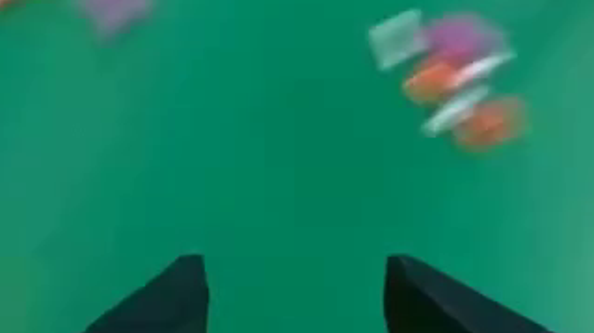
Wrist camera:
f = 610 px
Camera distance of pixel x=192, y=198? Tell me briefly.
Maybe 254 mm.
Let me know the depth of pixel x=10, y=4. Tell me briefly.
257 mm or so.
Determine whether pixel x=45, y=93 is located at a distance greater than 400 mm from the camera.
nope
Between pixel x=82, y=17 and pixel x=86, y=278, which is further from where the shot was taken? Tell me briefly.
Pixel x=82, y=17 is the farther one.
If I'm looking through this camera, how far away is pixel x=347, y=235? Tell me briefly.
It's roughly 276 mm from the lens.
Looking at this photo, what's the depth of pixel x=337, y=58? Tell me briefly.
Estimated at 314 mm.
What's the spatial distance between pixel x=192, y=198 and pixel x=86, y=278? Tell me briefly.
Roughly 55 mm in a straight line.
